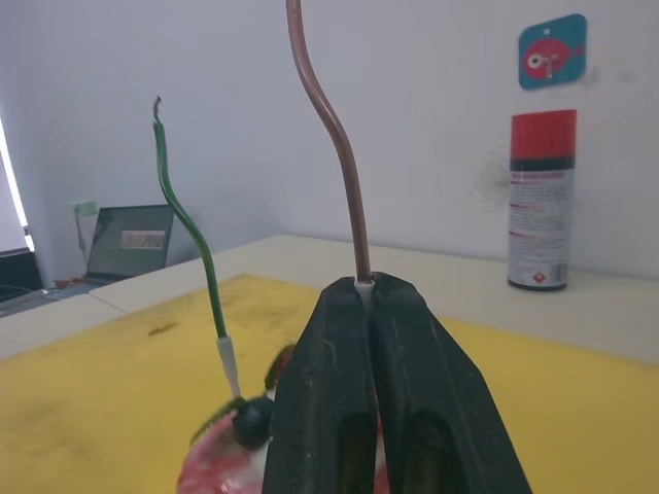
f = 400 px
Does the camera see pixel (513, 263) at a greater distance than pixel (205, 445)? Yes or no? Yes.
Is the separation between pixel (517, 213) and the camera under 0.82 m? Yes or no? Yes.
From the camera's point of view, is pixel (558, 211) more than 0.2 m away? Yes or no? Yes.
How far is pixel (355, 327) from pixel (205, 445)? 0.094 m.
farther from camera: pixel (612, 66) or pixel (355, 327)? Pixel (612, 66).
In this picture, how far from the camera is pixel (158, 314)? 0.504 m.
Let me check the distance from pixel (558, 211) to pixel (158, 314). 0.507 m.
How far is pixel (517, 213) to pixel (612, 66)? 0.219 m.
